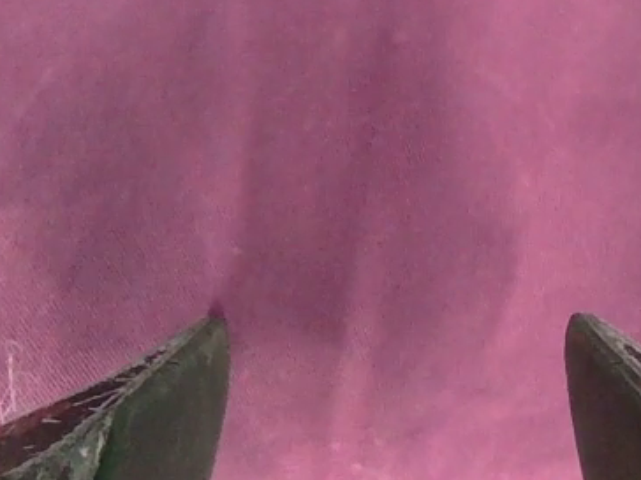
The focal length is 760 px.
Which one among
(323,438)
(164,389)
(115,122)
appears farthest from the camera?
(323,438)

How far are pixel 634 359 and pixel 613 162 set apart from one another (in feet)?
0.23

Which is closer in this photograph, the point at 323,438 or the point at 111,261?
the point at 111,261

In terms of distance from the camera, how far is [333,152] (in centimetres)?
14.9

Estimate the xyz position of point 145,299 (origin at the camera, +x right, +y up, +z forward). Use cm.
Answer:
(-3.2, -1.1, 14.9)

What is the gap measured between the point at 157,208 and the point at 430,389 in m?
0.07

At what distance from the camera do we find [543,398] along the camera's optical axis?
0.587 ft

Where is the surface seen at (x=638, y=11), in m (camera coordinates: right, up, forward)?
(0.069, 0.050, 0.158)

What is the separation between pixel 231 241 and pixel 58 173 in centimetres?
3.3

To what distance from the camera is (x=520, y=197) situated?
164mm

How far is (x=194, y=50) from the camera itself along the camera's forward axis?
0.14 metres

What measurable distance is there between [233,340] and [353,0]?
0.07 m

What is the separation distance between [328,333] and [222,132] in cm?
4.6

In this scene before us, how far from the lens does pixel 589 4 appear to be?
0.15 meters

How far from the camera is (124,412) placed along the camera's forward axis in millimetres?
99

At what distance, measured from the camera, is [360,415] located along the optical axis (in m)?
0.17

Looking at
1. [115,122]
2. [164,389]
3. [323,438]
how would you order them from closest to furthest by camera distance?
[164,389] → [115,122] → [323,438]

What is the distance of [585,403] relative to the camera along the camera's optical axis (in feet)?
0.42

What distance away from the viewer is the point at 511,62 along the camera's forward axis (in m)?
0.15

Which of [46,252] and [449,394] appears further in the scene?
[449,394]

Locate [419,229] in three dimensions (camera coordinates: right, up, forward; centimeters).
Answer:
(2.1, 0.2, 15.7)

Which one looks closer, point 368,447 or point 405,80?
point 405,80

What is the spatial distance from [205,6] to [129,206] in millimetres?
39
